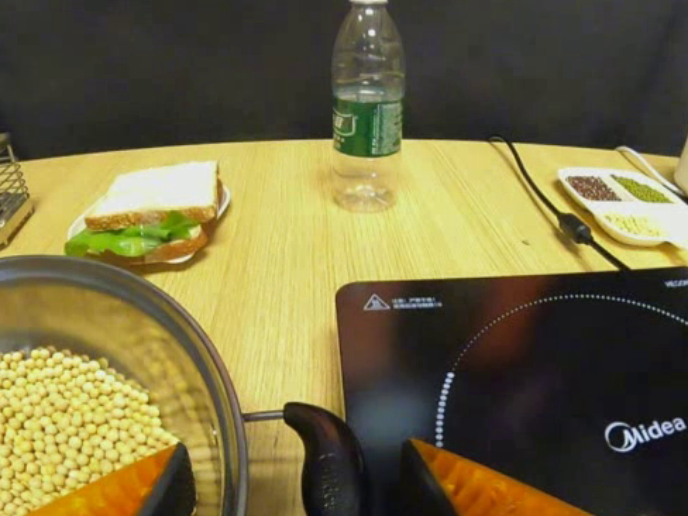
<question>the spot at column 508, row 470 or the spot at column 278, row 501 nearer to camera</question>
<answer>The spot at column 508, row 470.</answer>
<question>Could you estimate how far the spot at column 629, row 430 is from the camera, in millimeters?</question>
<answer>162 millimetres.</answer>
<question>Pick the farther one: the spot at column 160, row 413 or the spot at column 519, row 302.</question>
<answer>The spot at column 519, row 302.</answer>
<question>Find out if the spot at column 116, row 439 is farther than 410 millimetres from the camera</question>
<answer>Nope.</answer>
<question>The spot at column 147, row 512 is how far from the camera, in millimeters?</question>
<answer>92 millimetres.</answer>
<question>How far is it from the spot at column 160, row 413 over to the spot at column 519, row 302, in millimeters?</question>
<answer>205 millimetres.</answer>
